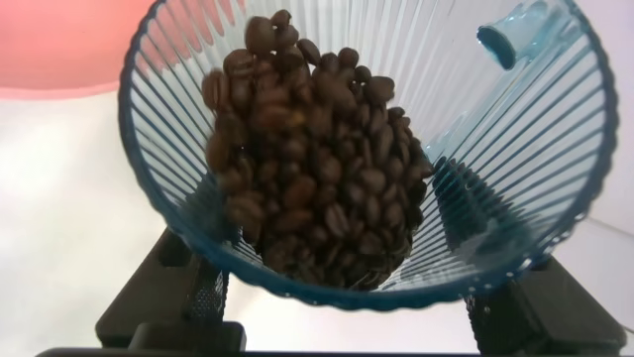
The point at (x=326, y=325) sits 458 mm from the camera.
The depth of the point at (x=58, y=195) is 166 mm.
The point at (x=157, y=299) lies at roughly 70 mm from the camera.
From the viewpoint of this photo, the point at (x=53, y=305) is 191 mm away.
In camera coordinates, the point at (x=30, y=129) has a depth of 143 mm.
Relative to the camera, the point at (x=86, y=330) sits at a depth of 220 mm.
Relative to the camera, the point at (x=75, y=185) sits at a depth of 171 mm.
